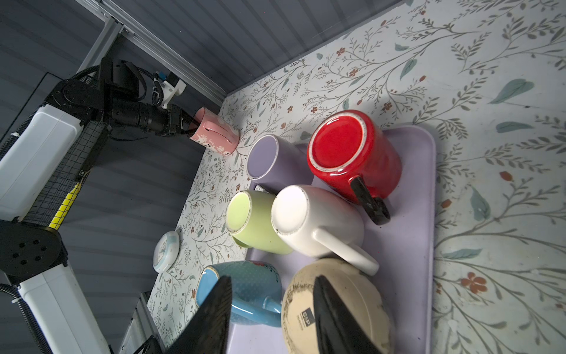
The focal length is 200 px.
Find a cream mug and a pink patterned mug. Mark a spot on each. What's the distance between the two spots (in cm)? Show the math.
Cream mug: pixel (317, 223), depth ≈ 19.6 cm
Pink patterned mug: pixel (217, 135), depth ≈ 52.0 cm
Gap across the image ≈ 23.4 cm
Depth gap = 52.0 - 19.6 = 32.4 cm
Straight-line distance = sqrt(gap across the image^2 + depth gap^2) = sqrt(23.4^2 + 32.4^2) = 40.0 cm
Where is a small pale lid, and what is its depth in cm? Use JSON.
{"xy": [166, 252], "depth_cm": 56.2}
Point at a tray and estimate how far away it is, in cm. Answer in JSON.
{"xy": [399, 242], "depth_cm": 21.8}
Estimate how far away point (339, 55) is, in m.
0.402
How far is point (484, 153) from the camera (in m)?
0.199
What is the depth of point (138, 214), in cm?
65.2
